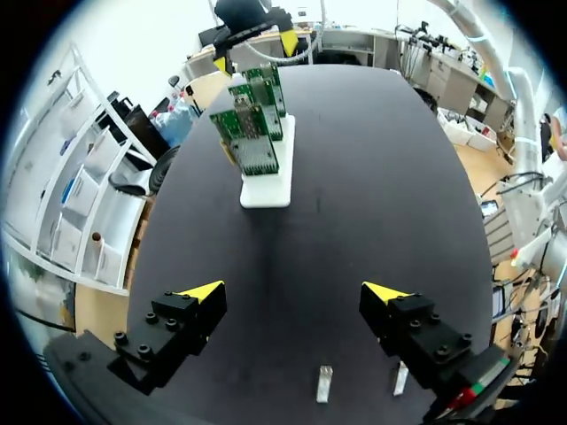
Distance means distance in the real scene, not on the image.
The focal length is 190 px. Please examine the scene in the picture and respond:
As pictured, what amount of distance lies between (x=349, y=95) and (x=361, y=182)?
30.6 centimetres

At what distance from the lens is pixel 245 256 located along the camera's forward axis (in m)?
0.253

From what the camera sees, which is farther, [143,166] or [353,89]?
[143,166]

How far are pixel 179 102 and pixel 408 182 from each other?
6.870 ft

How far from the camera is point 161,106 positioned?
1.590 meters

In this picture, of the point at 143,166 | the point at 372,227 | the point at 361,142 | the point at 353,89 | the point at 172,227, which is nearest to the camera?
the point at 372,227

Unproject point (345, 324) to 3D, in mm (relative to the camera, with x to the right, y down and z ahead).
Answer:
(66, 133, 195)

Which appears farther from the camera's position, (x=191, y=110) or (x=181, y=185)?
(x=191, y=110)

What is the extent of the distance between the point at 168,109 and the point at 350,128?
1.877 m

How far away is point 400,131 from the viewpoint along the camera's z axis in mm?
327

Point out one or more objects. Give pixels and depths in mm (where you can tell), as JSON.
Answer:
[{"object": "modules", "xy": [324, 382]}, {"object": "stand", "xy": [265, 185], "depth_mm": 288}]

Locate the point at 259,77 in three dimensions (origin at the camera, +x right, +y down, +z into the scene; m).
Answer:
(-0.057, -0.241, 0.254)

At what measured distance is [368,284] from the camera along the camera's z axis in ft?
0.323

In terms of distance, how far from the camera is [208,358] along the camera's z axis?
187 millimetres

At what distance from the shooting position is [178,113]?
1339 mm

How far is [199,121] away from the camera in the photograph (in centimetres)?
44.8

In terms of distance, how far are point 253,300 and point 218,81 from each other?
5.090ft

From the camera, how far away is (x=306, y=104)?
40.4cm
